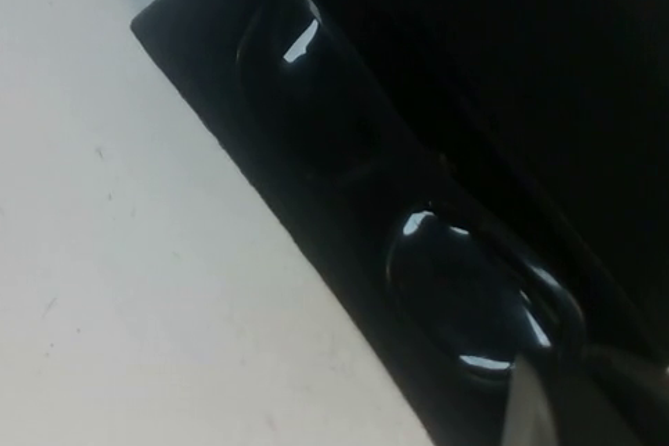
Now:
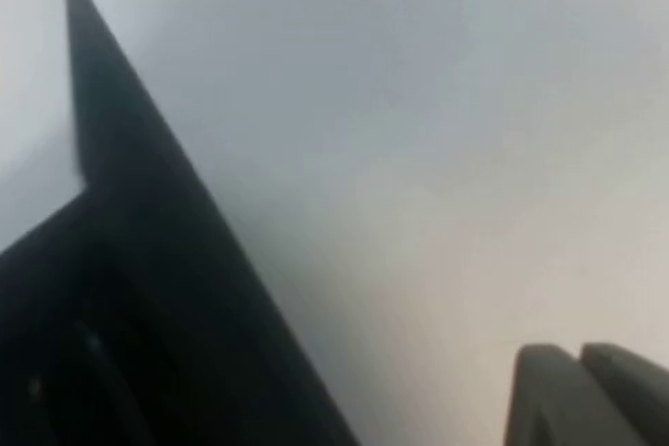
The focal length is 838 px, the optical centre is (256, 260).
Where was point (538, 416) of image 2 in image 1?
on the gripper
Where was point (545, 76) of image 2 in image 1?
out of view
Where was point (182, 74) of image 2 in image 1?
out of view
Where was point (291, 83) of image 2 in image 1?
out of view
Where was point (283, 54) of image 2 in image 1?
out of view
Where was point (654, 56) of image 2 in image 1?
out of view
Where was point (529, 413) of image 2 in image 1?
on the gripper
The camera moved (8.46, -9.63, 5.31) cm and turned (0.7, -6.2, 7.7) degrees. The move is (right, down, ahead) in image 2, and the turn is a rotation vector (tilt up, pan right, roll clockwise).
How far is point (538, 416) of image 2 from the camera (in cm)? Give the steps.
Same point in image 1: it moves with the camera, so can't triangulate
Depth by eye ≈ 10.3 cm
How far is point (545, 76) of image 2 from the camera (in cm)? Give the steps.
Same point in image 1: out of view, so can't triangulate
Depth by eye ≈ 19.4 cm
